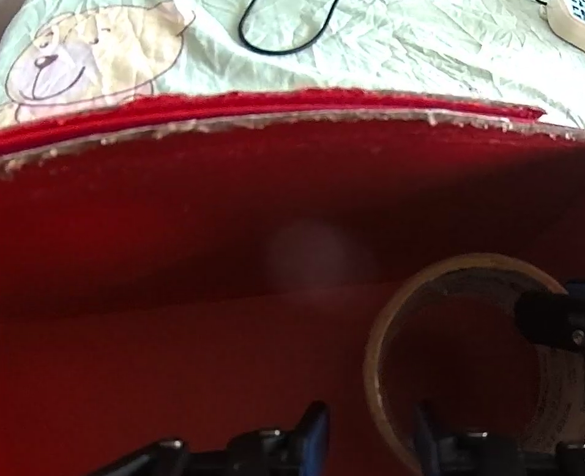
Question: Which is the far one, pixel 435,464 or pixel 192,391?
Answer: pixel 192,391

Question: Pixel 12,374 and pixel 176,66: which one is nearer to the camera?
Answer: pixel 12,374

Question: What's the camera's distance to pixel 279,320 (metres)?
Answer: 0.220 m

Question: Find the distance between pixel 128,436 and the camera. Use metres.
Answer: 0.187 m

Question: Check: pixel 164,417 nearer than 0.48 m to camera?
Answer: yep

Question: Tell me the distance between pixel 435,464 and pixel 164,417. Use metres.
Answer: 0.142 m

